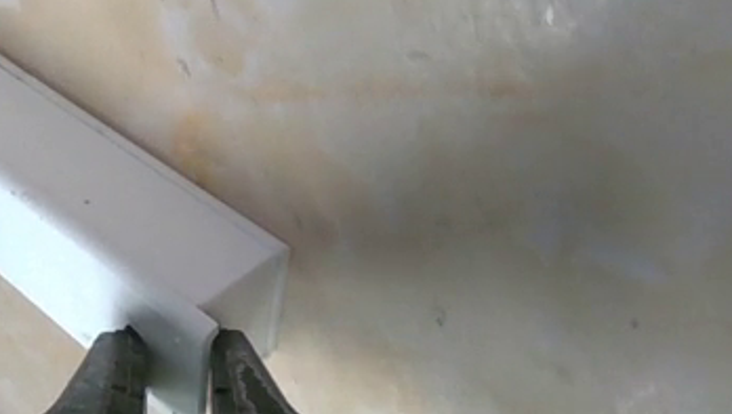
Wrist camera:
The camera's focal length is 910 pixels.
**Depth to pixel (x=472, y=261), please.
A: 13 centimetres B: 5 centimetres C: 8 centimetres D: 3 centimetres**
A

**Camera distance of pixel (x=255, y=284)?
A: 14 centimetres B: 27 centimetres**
A

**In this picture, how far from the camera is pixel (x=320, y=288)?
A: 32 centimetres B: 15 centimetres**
B

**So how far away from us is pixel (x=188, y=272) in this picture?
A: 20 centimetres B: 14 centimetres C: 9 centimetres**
B

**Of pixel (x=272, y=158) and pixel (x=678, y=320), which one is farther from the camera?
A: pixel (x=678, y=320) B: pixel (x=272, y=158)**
B

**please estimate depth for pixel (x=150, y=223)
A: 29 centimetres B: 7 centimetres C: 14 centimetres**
C

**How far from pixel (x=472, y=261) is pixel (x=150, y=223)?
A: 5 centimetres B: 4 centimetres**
A

